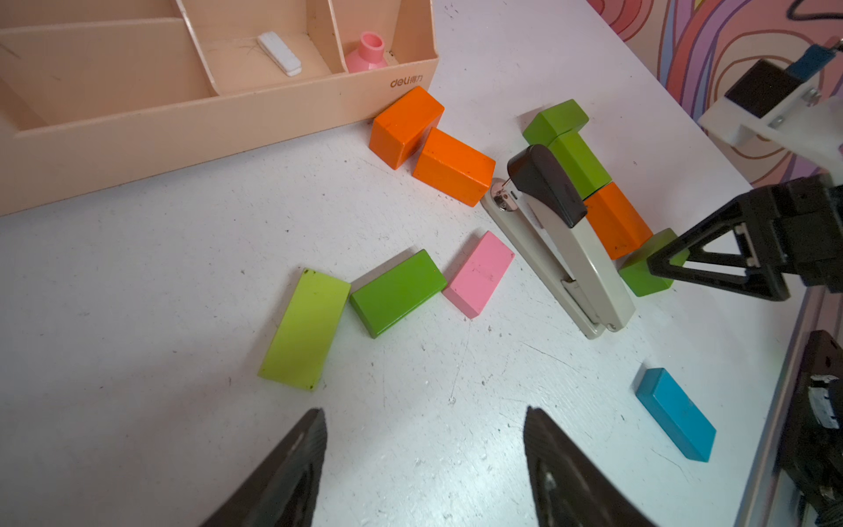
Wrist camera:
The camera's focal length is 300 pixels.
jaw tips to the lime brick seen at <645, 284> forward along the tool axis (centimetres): 16.7
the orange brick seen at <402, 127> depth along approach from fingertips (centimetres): 17.7
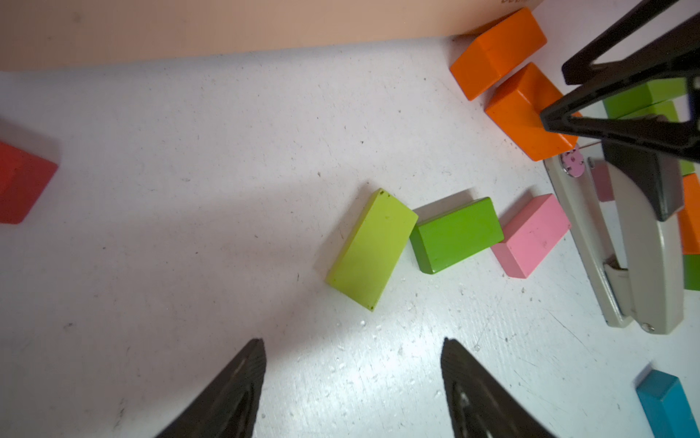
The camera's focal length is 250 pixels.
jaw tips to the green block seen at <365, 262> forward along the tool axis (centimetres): 4.8
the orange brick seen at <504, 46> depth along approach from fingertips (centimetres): 13.2
